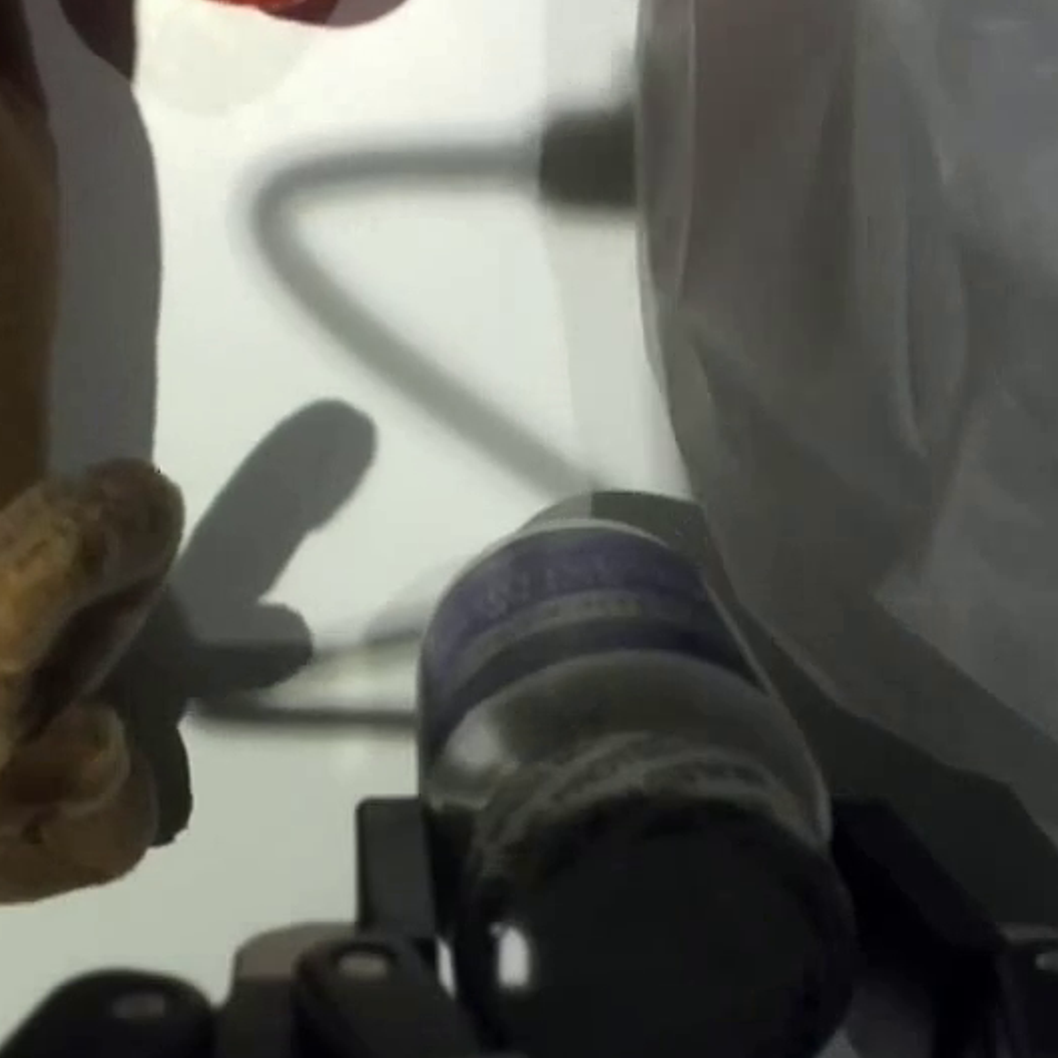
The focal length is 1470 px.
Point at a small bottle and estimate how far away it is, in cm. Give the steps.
Pixel: (618, 768)
Endpoints: (442, 853), (819, 774)
Size in the image = √((819 - 442)² + (853 - 774)²) = 385 px
Physical size ≈ 4.1 cm
Distance = focal length · physical size / size in the image = 1470 · 4.1 / 385 = 15.7 cm
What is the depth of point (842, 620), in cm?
23.8
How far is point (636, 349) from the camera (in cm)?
22.5
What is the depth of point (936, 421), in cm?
21.7
